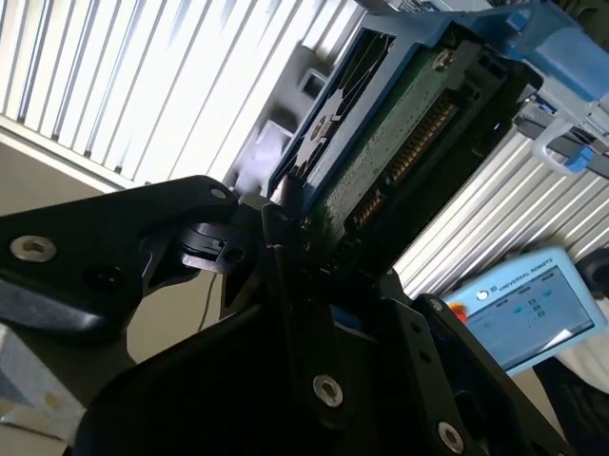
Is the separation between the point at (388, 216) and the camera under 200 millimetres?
yep
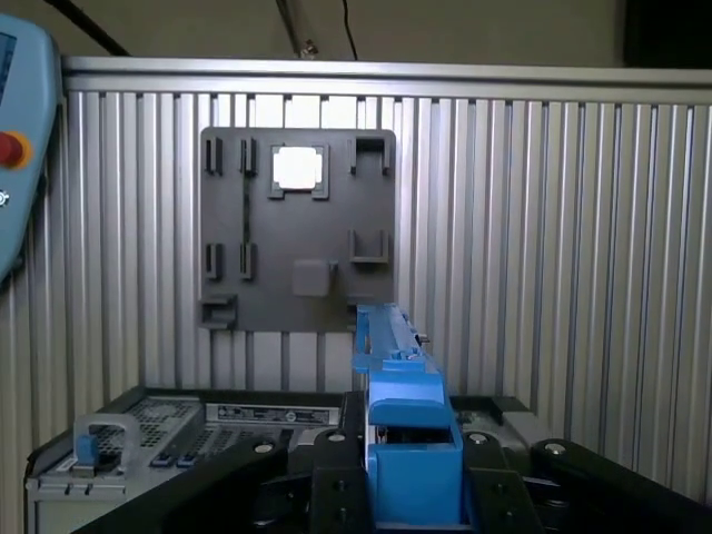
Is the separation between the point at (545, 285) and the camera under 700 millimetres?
yep
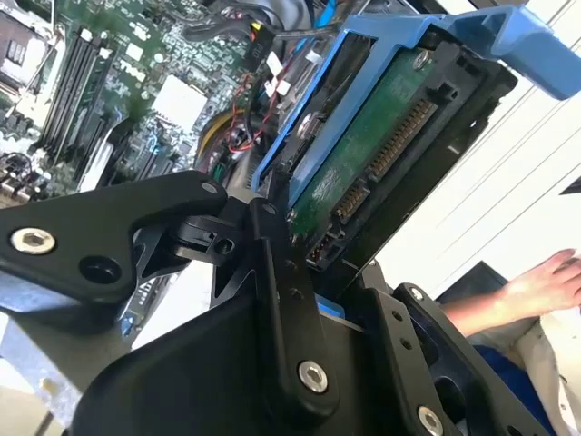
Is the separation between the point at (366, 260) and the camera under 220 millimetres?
yep
